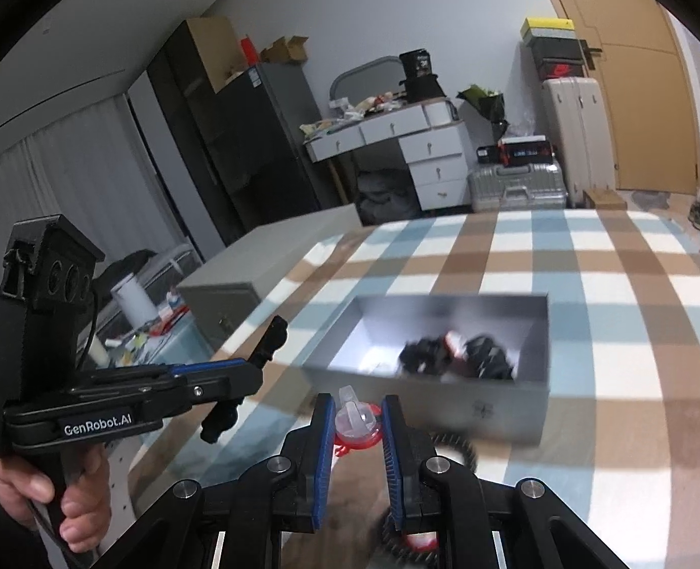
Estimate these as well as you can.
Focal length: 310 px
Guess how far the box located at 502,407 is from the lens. The depth is 159mm.
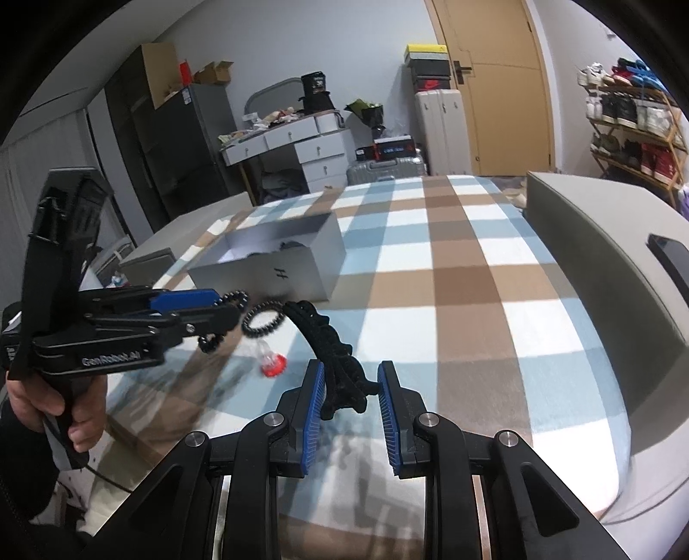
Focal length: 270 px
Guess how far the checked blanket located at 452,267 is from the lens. The depth is 272mm.
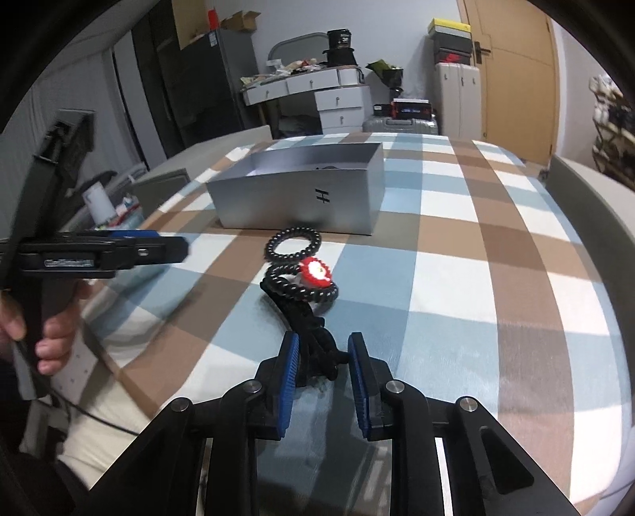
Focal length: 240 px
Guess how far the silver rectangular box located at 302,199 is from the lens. The depth is 215mm.
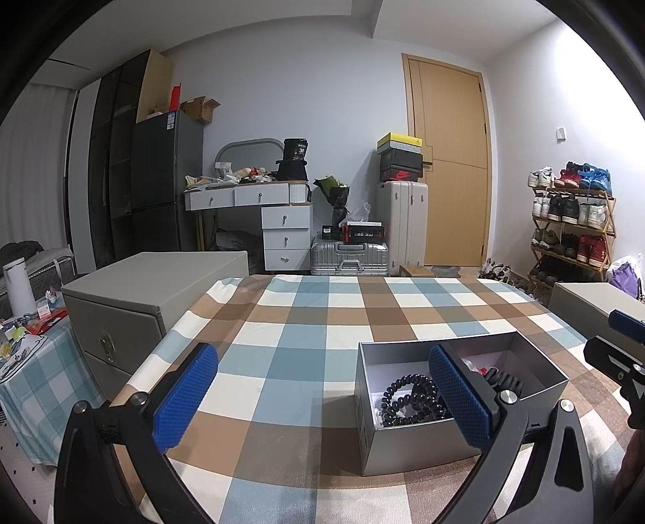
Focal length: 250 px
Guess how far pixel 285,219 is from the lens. The depth is 1653mm.
